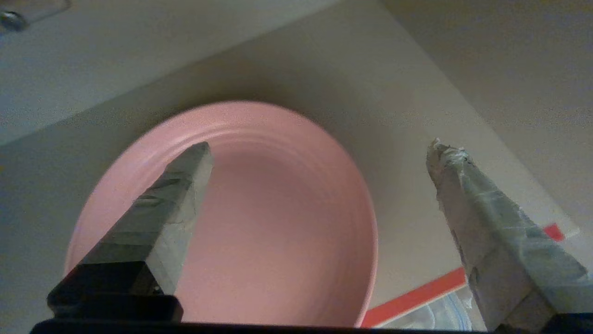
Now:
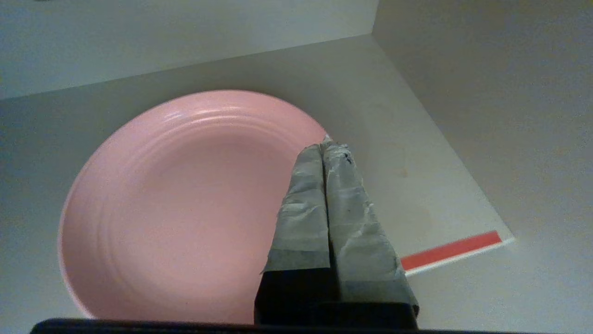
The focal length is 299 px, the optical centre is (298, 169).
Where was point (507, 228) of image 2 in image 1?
[569, 219]
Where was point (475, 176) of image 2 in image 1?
[523, 161]
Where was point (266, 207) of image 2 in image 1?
[282, 237]
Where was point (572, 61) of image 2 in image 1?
out of view
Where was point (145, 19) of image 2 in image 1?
[104, 33]
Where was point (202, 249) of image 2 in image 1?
[222, 296]
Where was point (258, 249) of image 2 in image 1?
[282, 289]
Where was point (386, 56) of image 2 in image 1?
[393, 18]
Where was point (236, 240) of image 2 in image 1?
[256, 281]
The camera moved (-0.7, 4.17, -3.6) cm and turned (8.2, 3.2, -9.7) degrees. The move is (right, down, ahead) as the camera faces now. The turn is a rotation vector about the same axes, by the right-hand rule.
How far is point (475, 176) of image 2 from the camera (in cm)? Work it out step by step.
In image 1: (523, 161)
Lens distortion: small
Corrected for the turn = (523, 161) rotated by (-8.2, -3.2, 9.7) degrees = (496, 239)
Shift in y = 239 - 176 = 63 px
Pixels from centre = 239 - 169 = 70 px
Depth = (focal length × move down - pixels from centre × move ahead) / shift = (299 × 4.17 - 70 × (-3.6)) / 63 = (1246.83 - (-252)) / 63 = 1498.83 / 63 = 23.8 cm
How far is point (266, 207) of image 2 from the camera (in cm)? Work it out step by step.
In image 1: (282, 237)
Lens distortion: small
Corrected for the turn = (282, 237) rotated by (-8.2, -3.2, 9.7) degrees = (249, 279)
Shift in y = 279 - 207 = 72 px
Pixels from centre = 279 - 169 = 110 px
Depth = (focal length × move down - pixels from centre × move ahead) / shift = (299 × 4.17 - 110 × (-3.6)) / 72 = (1246.83 - (-396)) / 72 = 1642.83 / 72 = 22.8 cm
